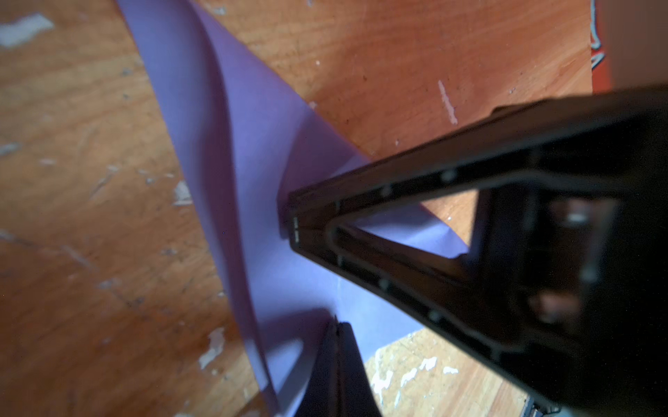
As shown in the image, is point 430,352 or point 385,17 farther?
point 430,352

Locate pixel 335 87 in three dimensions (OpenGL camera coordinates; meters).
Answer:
(0.000, 0.043, -0.094)

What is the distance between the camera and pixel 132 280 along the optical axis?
0.061 m

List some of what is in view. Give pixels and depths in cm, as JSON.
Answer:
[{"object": "paper", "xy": [253, 151], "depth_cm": 7.7}]

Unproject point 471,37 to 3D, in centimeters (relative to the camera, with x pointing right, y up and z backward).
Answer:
(8.6, 10.0, -15.0)

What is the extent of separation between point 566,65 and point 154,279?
42.3 cm

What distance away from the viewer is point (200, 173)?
6.8cm

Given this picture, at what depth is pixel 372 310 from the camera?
111 millimetres

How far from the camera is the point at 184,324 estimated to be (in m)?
0.068

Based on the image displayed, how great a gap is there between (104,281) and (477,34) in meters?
0.218

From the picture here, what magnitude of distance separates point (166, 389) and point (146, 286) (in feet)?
0.095

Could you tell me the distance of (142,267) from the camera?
0.203 feet

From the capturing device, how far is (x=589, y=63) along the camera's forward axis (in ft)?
1.121

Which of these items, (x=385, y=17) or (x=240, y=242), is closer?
(x=240, y=242)

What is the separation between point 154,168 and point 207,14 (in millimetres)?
44

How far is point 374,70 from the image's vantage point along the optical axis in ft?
0.344

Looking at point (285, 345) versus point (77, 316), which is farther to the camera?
point (285, 345)

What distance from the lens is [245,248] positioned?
0.252 feet
